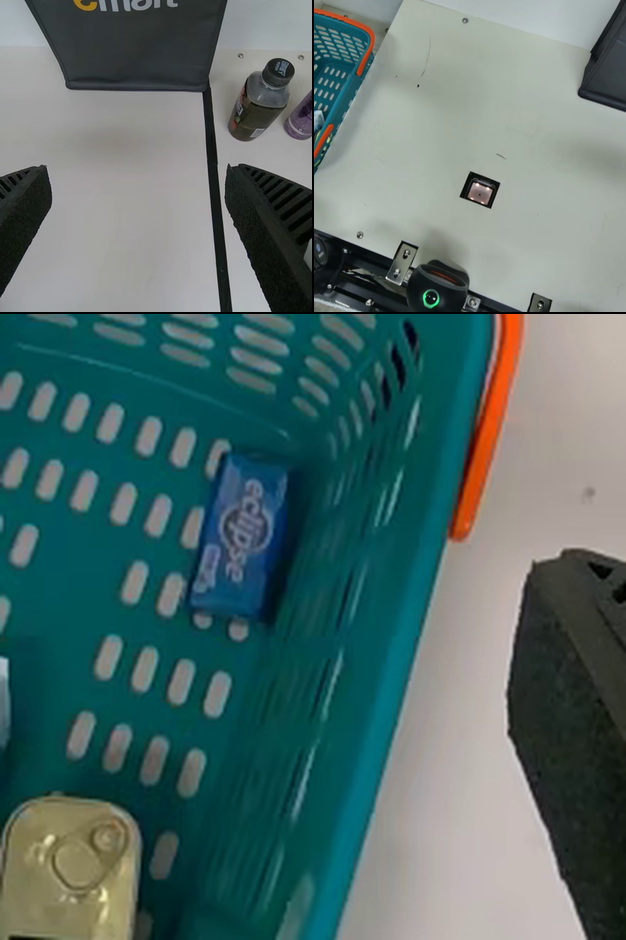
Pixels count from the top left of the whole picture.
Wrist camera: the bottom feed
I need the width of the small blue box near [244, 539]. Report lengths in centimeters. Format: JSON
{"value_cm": 3.6}
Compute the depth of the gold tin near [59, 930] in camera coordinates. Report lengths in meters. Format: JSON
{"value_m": 0.425}
